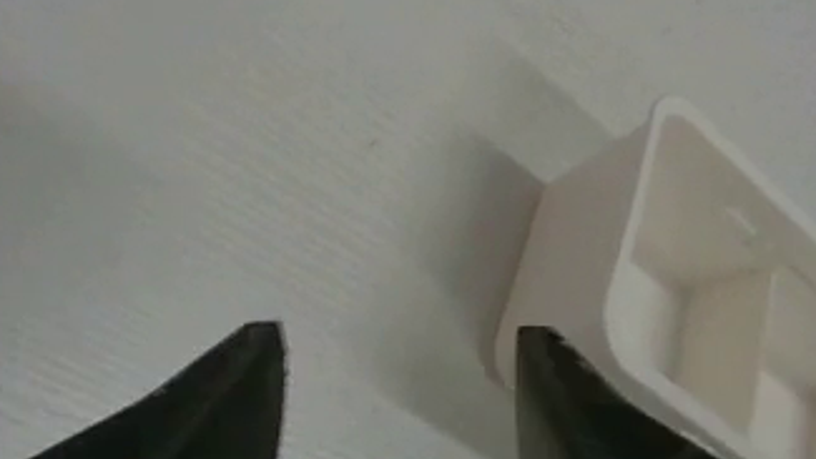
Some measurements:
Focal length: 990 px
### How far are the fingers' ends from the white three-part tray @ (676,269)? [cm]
23.5 cm

